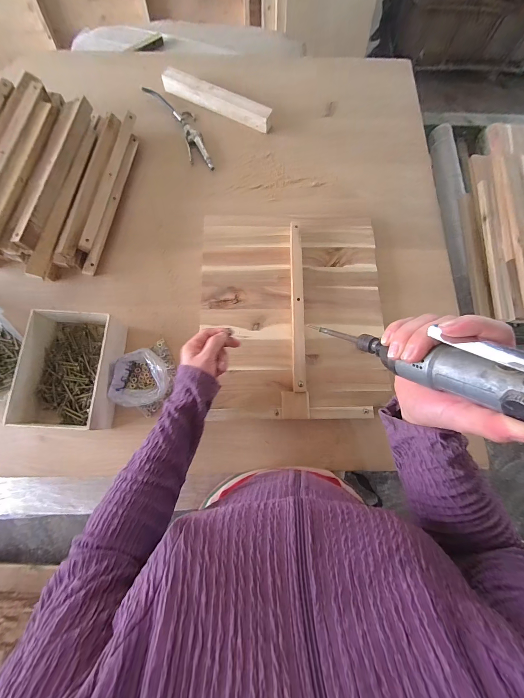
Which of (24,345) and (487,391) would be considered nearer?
(487,391)

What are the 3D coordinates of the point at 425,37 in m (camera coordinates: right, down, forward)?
(0.915, -1.742, 1.549)

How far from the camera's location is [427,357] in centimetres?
21.9

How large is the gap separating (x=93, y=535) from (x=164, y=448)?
10.9cm

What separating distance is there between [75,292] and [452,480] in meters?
0.671

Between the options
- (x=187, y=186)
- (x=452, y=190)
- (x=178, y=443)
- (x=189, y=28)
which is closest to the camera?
(x=178, y=443)

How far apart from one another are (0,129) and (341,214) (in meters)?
0.665

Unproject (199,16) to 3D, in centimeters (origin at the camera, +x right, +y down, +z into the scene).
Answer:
(-27.1, -144.0, 120.0)

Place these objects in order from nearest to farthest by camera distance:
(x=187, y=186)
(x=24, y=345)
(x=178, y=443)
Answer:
(x=178, y=443), (x=24, y=345), (x=187, y=186)

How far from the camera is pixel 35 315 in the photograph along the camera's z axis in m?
0.471

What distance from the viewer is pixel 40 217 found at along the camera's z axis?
0.498 m

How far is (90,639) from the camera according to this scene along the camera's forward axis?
0.632ft

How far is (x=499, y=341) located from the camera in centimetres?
19.3

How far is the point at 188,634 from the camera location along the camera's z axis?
0.168 meters

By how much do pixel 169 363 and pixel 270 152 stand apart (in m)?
0.532

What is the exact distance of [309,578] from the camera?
20.3 centimetres

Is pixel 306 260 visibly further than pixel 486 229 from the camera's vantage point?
No

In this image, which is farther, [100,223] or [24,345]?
[100,223]

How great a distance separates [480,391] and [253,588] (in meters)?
0.207

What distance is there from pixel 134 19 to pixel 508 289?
1741mm

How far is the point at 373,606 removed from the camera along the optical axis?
0.616ft

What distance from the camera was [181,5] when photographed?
1170mm

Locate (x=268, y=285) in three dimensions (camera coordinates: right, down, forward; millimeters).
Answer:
(14, -125, 546)
